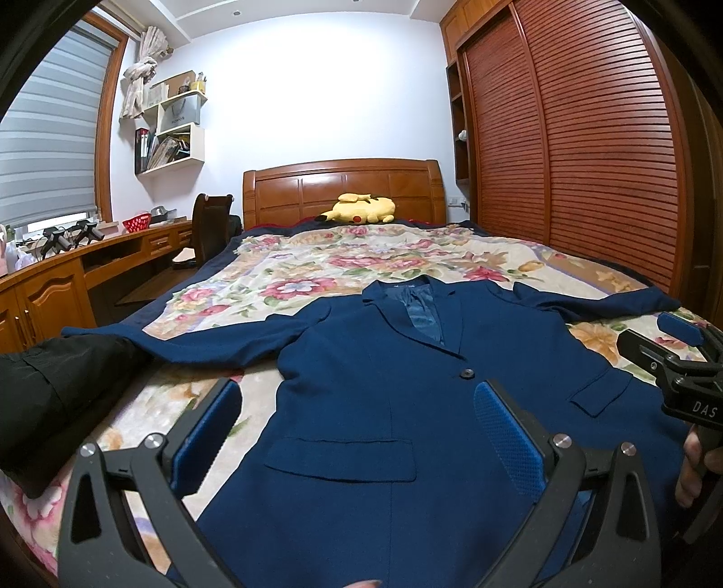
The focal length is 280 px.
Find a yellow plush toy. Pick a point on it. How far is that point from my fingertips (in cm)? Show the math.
Where the fingertips would meet: pixel (359, 372), depth ≈ 13.1 cm
Yellow plush toy: pixel (357, 209), depth ≈ 166.5 cm
Ahead = object depth - fingertip depth = 166.5 - 13.1 = 153.4 cm
Right of the fingertips ≈ -1.3 cm
Down from the fingertips ≈ -60.0 cm
Total distance = √(ahead² + right² + down²) = √(153.4² + (-1.3)² + (-60.0)²) = 164.7 cm
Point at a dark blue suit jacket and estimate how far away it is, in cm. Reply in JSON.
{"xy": [375, 472], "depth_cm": 19.3}
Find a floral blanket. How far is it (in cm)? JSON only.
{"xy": [277, 274], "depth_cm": 88.9}
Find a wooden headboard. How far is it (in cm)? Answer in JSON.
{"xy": [284, 195], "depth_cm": 179.4}
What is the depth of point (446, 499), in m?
0.16
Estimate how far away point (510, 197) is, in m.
1.27
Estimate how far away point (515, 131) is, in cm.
107.6
